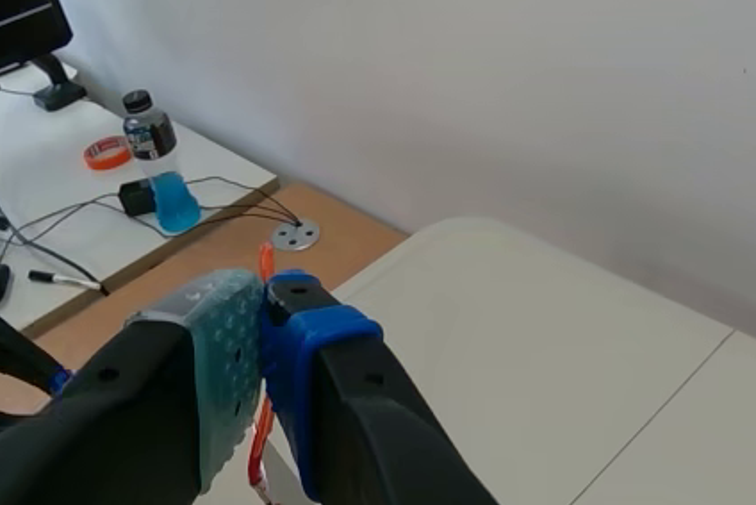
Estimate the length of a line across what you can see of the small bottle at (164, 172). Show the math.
Real span ≈ 22.5 cm
Edge pixels: (135, 91), (185, 228)
Apparent span = √((185 − 135)² + (228 − 91)²) = 146 px
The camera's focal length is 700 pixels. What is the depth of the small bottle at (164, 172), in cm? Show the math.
Depth = focal length × real span / apparent span = 700 × 22.5 / 146 = 107.9 cm
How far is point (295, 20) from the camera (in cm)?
95.1
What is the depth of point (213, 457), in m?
0.114
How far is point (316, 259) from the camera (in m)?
1.007
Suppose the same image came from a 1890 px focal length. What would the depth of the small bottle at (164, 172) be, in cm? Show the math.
Depth = focal length × real span / apparent span = 1890 × 22.5 / 146 = 291.3 cm
